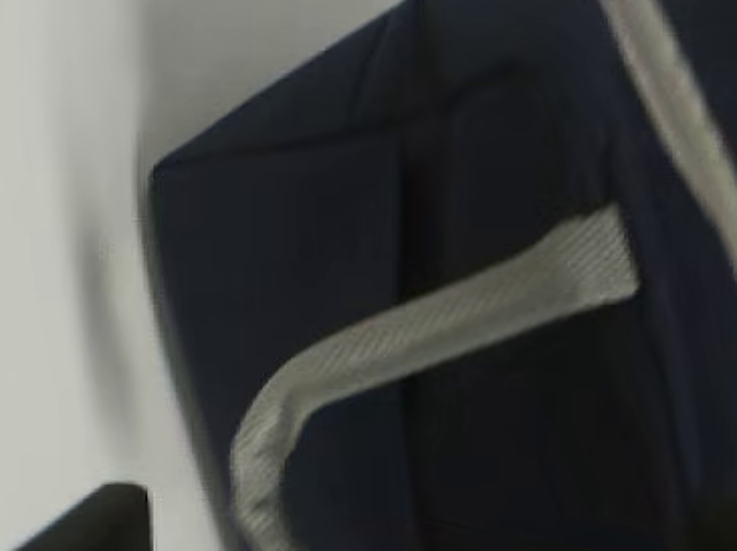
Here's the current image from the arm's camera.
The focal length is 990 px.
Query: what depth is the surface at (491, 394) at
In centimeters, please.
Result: 23.0 cm
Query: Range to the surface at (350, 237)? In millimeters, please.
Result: 263 mm
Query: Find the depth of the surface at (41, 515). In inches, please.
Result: 12.4 in
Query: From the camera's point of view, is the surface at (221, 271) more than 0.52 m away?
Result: no
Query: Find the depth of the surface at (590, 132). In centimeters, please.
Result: 20.8 cm
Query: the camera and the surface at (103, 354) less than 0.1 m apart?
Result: no
